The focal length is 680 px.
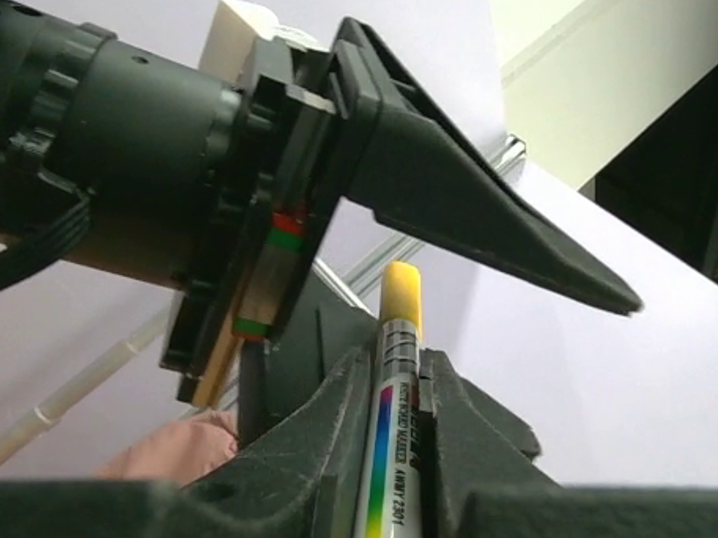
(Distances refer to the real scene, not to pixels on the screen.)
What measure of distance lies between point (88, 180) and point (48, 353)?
0.630 meters

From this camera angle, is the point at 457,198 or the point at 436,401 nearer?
the point at 436,401

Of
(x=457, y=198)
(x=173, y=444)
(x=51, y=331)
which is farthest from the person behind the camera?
(x=51, y=331)

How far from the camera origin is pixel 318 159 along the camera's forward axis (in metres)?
0.141

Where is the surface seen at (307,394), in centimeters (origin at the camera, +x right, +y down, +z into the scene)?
(-1.3, 3.3, 18.2)

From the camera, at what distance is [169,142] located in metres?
0.158

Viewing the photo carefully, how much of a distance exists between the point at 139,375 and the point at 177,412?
10.1cm

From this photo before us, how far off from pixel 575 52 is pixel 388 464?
148.4 cm

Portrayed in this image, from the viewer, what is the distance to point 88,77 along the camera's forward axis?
0.513 ft

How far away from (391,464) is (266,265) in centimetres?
5.5

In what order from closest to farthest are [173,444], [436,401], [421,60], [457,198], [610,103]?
[436,401] < [457,198] < [173,444] < [421,60] < [610,103]

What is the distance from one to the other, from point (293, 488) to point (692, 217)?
291.4cm

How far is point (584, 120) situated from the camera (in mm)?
1585

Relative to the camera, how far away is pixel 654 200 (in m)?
2.767

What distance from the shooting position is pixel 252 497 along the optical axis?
0.073 meters

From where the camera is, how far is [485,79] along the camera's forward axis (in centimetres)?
90.2

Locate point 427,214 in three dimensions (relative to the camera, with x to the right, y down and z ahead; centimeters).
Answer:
(1.4, -1.1, 13.9)

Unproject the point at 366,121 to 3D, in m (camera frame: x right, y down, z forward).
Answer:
(0.002, -0.029, 0.133)

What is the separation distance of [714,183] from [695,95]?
0.420 metres

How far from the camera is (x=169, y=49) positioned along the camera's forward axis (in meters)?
0.610

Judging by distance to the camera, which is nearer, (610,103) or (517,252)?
(517,252)

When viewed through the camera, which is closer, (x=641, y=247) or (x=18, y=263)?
(x=18, y=263)

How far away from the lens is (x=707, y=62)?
6.038 ft
